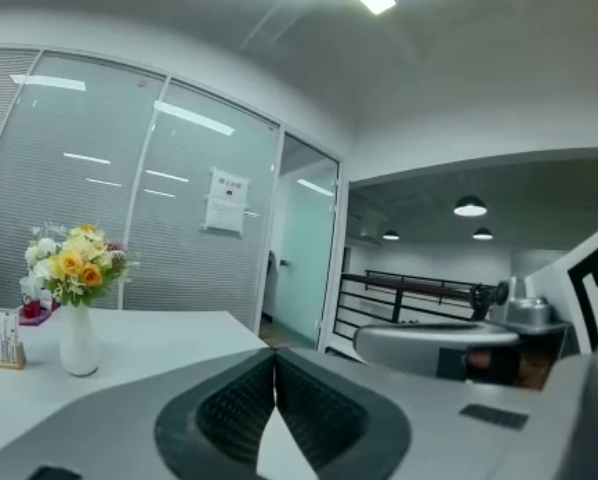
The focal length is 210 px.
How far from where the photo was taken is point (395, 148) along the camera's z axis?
2099mm

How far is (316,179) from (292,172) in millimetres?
419

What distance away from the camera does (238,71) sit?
1581 millimetres

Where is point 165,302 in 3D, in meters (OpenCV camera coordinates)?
(-0.927, 0.440, 1.240)

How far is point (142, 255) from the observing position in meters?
1.149

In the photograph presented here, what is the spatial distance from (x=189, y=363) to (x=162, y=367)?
0.081 meters

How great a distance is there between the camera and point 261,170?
1.742 m

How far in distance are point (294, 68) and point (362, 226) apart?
3449 millimetres

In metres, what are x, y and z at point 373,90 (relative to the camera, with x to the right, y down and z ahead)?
(1.024, -1.952, 2.370)

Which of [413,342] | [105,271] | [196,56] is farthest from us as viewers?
[196,56]

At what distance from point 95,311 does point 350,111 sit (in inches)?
129.54

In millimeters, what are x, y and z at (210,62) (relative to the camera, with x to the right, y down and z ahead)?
(-732, -1579, 1405)

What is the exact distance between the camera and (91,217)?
92.3 centimetres

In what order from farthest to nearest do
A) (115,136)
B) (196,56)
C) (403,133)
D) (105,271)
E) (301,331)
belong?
(301,331) > (403,133) > (196,56) > (115,136) > (105,271)

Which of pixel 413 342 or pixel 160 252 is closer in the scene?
pixel 413 342

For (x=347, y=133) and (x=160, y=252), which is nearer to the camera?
(x=160, y=252)

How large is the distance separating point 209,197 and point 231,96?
3.030 ft

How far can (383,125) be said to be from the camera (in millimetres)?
2242

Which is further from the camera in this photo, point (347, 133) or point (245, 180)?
point (347, 133)

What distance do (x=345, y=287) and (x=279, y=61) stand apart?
2.836 m

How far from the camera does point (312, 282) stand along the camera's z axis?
94.66 inches

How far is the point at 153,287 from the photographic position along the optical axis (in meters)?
1.194

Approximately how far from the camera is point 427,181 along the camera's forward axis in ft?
11.466
